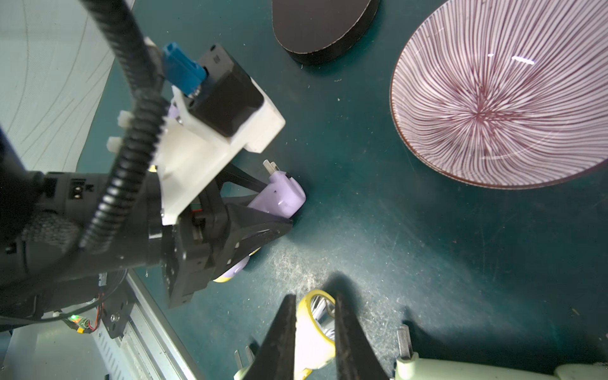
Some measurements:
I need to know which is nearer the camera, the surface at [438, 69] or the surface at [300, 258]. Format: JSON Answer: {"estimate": "surface at [438, 69]"}
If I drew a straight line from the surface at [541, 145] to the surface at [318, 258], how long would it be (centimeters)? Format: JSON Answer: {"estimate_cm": 17.6}
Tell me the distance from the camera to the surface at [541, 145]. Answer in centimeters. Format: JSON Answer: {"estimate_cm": 12.6}
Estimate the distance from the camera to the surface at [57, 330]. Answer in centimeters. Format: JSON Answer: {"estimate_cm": 42.1}
